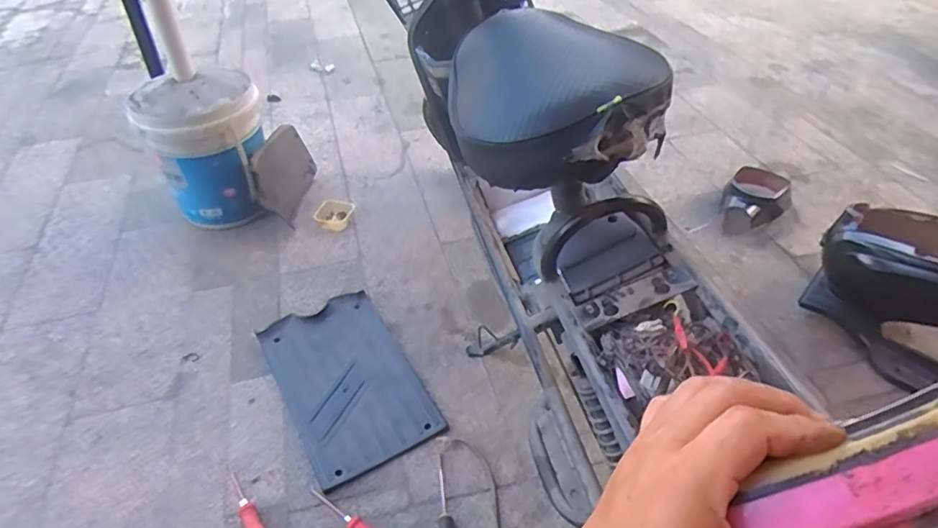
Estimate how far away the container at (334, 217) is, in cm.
151.2
